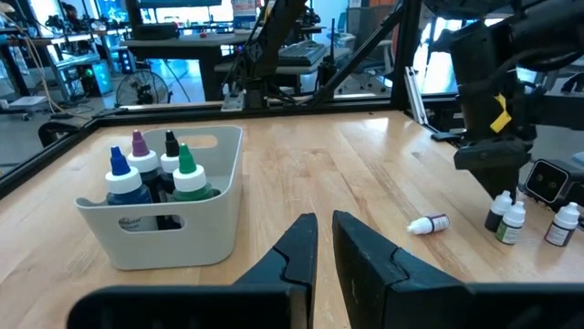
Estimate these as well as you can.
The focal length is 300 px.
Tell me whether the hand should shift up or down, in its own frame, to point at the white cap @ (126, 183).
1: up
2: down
2
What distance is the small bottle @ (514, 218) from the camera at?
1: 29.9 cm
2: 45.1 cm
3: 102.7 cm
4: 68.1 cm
1
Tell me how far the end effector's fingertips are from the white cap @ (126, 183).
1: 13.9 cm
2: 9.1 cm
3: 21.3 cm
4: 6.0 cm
3
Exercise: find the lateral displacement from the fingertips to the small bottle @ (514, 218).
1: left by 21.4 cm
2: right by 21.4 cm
2
